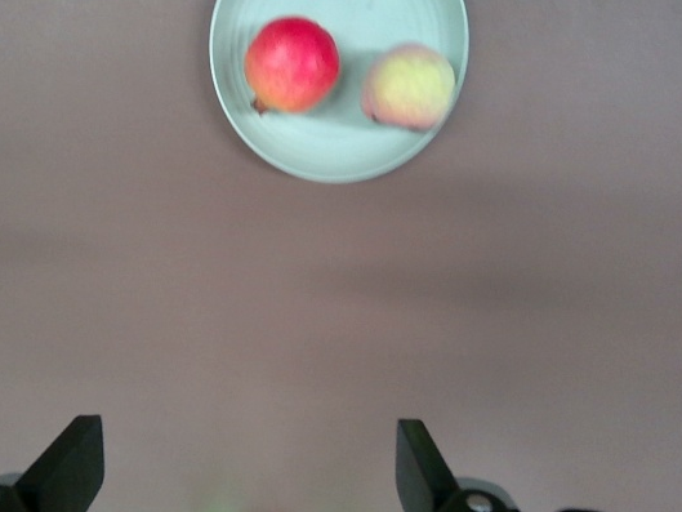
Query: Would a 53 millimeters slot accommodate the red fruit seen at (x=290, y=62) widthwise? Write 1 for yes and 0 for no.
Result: 0
